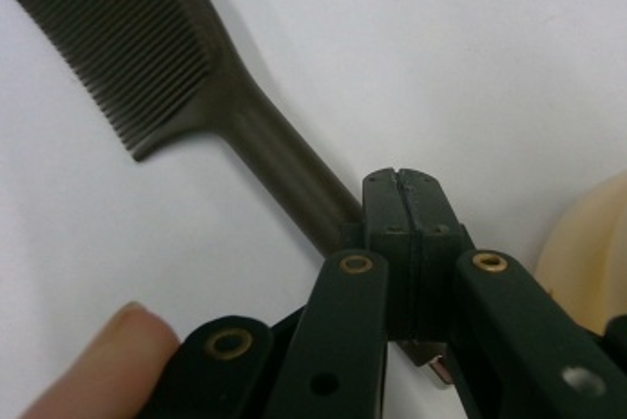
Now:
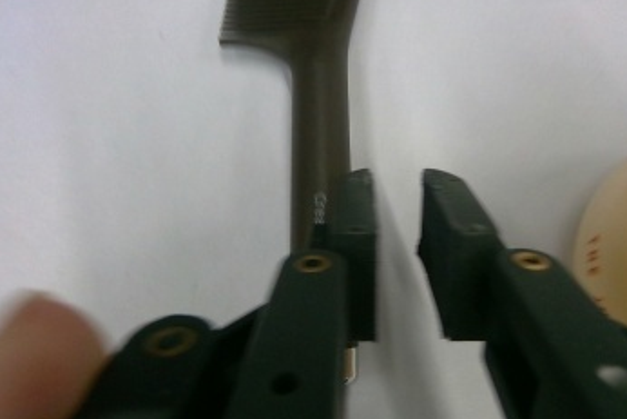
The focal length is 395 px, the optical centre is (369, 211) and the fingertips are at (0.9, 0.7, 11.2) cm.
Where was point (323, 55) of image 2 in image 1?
[244, 100]
